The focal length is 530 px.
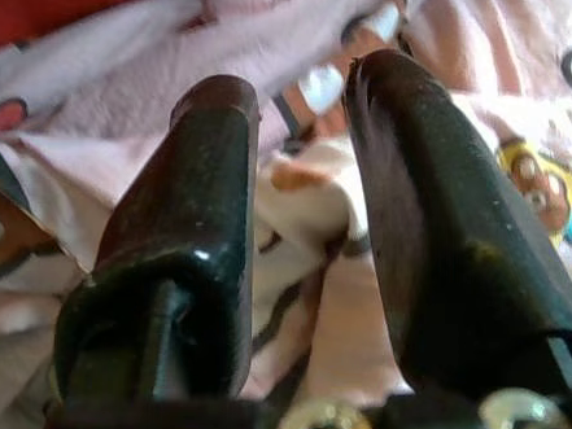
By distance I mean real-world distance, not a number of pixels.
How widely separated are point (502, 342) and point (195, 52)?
0.344 meters

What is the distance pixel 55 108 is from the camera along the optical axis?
0.383 m

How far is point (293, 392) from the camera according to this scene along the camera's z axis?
28.4 cm

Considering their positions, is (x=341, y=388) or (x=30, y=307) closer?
(x=341, y=388)

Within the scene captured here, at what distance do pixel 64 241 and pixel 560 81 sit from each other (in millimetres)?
404

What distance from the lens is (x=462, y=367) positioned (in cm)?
8.5

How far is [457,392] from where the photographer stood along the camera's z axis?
86 mm

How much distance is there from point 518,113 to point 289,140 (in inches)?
6.22

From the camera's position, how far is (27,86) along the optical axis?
38.2 cm

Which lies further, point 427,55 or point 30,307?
point 427,55

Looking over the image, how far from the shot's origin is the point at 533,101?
1.136 ft

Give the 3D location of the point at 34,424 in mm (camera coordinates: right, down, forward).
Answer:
(-195, 162, 415)

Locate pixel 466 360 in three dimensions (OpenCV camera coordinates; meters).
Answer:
(0.029, 0.023, 0.083)

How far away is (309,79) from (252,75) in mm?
46

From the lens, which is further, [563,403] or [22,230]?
[22,230]

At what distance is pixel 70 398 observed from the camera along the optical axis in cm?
6.9

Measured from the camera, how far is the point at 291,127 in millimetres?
379

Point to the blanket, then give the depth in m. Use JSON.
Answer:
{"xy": [301, 213], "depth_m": 0.228}
